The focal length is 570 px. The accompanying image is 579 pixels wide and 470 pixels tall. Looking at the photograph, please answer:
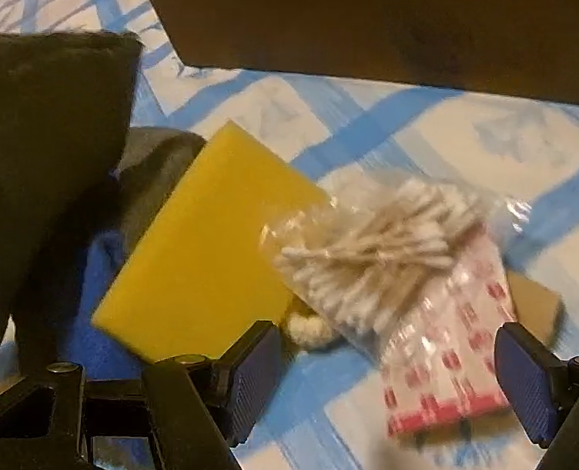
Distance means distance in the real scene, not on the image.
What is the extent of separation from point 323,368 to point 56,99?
182 millimetres

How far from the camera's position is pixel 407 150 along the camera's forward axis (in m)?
0.320

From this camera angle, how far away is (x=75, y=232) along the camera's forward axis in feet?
1.030

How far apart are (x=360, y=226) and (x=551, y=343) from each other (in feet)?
0.316

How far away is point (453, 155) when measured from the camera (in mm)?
305

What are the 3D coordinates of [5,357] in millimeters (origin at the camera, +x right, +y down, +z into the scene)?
(-183, 79, 331)

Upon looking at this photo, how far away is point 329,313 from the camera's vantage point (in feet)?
0.765

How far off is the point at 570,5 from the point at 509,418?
0.200m

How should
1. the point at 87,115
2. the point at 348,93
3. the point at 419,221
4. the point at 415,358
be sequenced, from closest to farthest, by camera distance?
the point at 415,358 < the point at 419,221 < the point at 87,115 < the point at 348,93

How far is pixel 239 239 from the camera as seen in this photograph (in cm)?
24.9

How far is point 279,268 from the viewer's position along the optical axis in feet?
0.795

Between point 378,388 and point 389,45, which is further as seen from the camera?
point 389,45

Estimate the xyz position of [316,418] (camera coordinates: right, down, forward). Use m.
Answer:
(0.010, 0.080, 0.244)

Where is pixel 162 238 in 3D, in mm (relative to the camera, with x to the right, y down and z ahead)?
(-53, 2, 235)

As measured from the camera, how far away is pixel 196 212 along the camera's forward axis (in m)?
0.240

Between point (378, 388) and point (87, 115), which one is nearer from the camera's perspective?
point (378, 388)

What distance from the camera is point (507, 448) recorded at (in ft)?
0.676

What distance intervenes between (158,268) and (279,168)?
2.91 inches

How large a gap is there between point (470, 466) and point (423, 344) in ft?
0.177

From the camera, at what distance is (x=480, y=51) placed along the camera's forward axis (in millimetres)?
301

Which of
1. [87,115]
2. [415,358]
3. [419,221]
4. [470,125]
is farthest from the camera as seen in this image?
[470,125]
